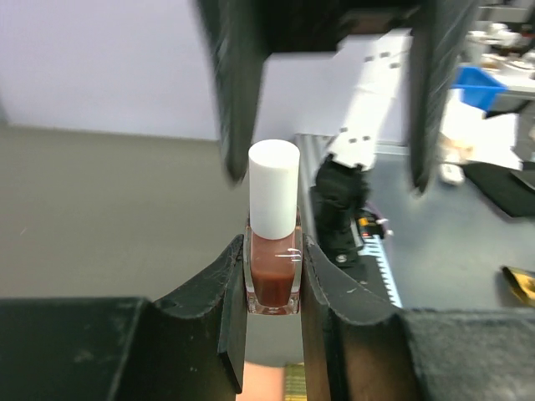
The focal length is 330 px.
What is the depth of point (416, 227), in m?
0.623
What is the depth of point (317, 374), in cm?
7.6
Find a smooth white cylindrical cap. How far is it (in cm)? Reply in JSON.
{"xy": [273, 158], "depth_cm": 9.6}
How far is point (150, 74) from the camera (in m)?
0.710
